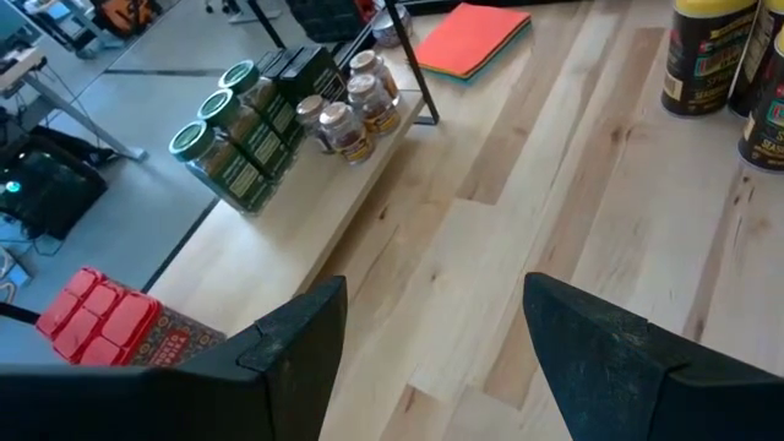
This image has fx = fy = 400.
<question>How deep is the silver-lidded spice jar at (311, 105) relative to the fingertips, in the gripper's pointing direction?</question>
<answer>Around 0.34 m to go.</answer>
<question>Looking at the gripper, is the silver-lidded spice jar at (311, 105) off to its left or its right?</question>
<answer>Looks like left.</answer>
